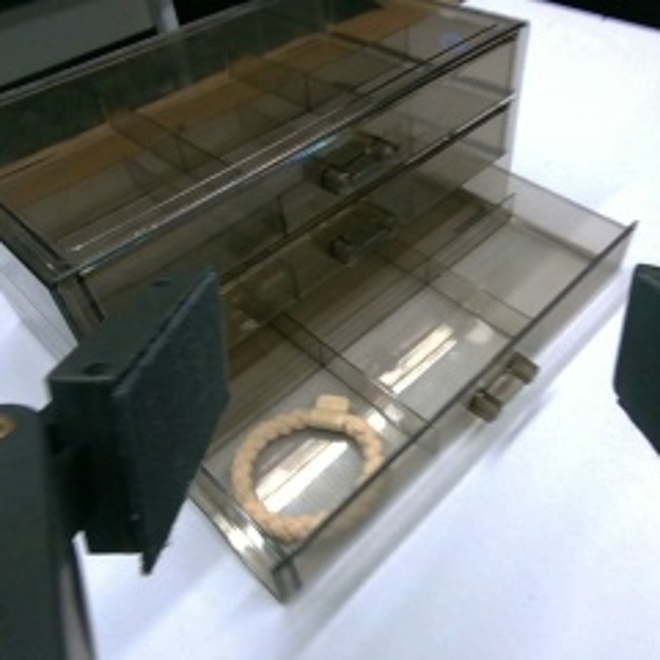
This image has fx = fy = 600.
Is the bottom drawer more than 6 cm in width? yes
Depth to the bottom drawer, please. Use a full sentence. The distance between the camera and the bottom drawer comes out to 29.2 cm.
